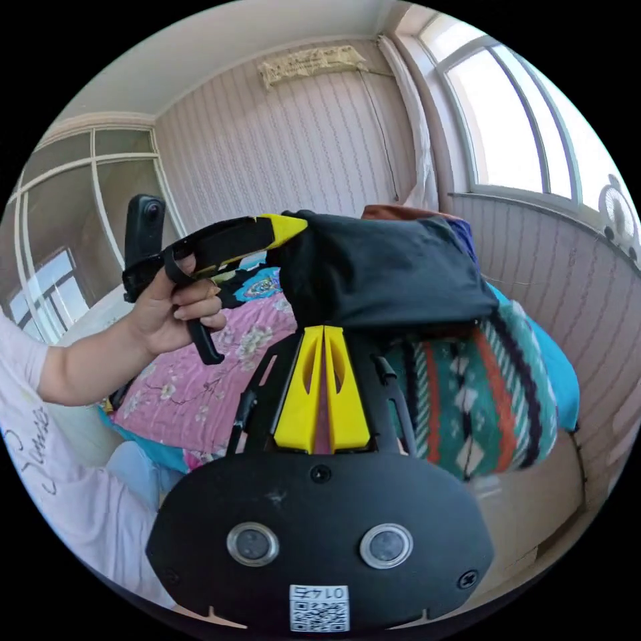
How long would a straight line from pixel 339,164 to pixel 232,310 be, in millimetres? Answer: My estimate is 1703mm.
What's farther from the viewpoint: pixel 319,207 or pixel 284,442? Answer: It's pixel 319,207.
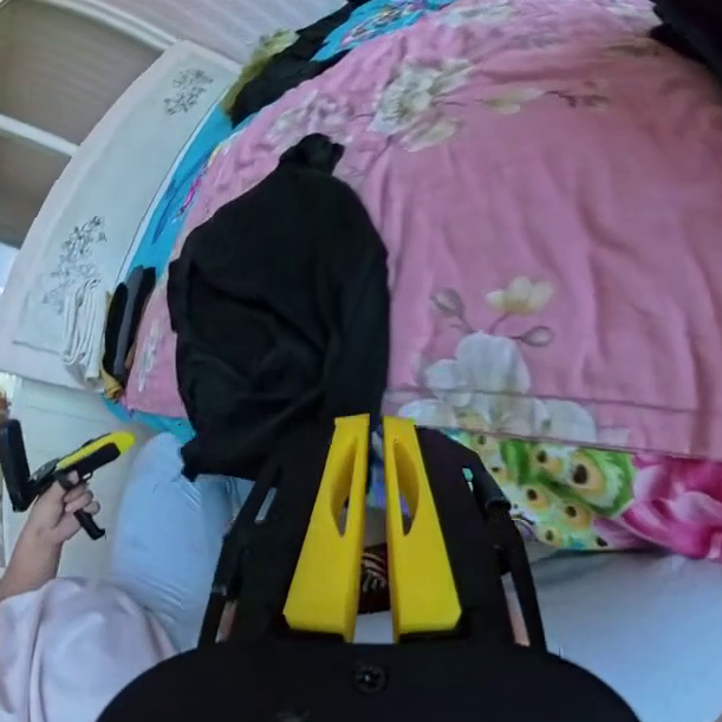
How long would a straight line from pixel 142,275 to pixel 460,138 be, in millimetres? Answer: My estimate is 962mm.
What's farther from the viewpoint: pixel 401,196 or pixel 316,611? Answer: It's pixel 401,196.
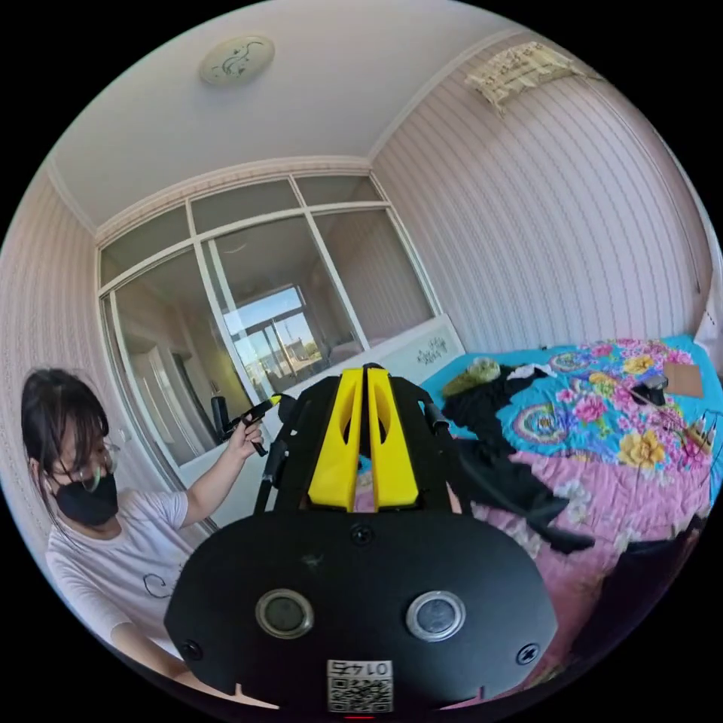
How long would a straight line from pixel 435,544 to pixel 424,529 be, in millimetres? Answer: My estimate is 5mm.
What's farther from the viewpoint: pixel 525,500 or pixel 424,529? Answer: It's pixel 525,500.
